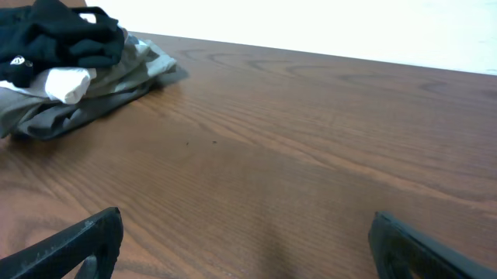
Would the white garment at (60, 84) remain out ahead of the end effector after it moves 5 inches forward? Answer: Yes
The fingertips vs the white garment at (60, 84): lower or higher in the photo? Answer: The fingertips are lower in the photo.
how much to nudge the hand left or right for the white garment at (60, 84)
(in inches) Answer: Estimate: 10.5 inches left.
